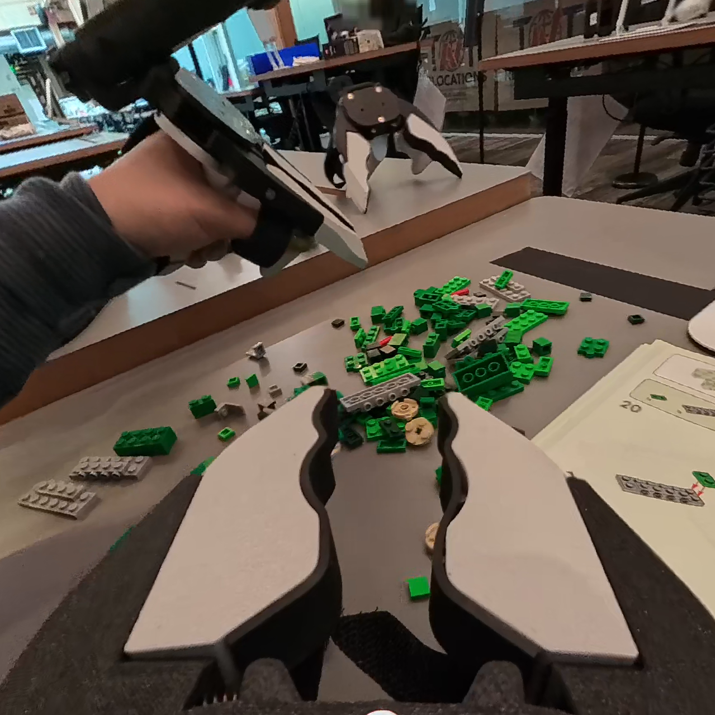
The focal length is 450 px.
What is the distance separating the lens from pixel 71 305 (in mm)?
258

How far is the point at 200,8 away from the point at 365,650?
0.958 feet

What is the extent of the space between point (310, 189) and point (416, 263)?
6.76 inches

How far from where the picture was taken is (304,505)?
83mm

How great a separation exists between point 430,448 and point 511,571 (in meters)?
0.174

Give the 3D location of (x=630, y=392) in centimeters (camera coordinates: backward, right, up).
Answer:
(-24.2, 15.4, -2.1)

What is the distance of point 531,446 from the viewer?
0.320 ft

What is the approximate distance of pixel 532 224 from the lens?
19.72 inches

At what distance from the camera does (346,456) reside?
24.7cm

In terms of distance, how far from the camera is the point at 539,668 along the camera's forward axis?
5.4 centimetres

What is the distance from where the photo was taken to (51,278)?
246 millimetres

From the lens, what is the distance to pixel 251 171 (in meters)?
0.262

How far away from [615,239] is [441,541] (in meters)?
0.441

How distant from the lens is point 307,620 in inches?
2.55

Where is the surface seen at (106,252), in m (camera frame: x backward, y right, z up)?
(-0.253, -0.127, 0.050)

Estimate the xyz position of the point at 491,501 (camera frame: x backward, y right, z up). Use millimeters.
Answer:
(-82, 26, -28)
